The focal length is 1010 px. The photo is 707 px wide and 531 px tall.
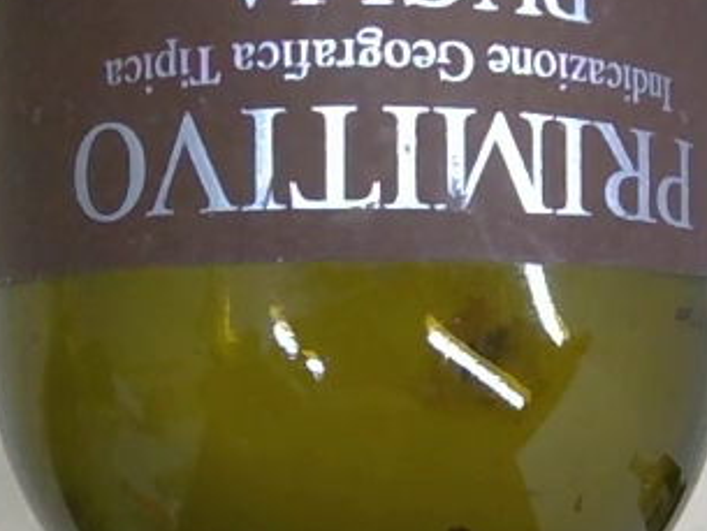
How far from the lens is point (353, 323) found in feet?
0.239

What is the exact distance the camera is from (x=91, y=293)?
0.255 feet

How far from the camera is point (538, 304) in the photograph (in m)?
0.075

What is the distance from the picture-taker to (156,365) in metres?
0.076

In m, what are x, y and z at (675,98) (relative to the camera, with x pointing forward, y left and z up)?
(0.083, -0.026, 0.013)

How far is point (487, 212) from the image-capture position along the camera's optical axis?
0.073 m

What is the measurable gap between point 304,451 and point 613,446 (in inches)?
1.01

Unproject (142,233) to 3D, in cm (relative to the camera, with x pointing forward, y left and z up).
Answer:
(7.5, 1.5, 0.2)

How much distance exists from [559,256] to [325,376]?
0.064ft

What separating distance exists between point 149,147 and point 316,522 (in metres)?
0.031

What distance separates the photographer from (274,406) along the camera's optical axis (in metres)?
0.074

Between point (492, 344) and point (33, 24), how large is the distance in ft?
0.144

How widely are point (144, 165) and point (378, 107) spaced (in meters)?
0.018

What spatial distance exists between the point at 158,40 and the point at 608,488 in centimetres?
5.0

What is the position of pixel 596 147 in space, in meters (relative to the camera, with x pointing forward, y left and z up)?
(0.076, -0.018, 0.009)

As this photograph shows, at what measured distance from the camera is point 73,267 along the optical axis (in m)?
0.078

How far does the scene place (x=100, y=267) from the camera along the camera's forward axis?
77 mm

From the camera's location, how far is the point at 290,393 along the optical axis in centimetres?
7.4
